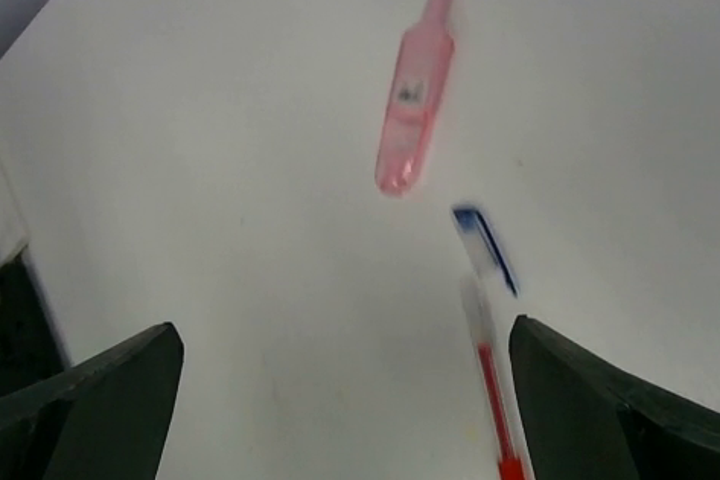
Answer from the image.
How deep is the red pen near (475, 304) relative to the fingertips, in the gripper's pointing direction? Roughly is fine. 8 cm
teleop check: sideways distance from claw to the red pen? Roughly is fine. 6 cm right
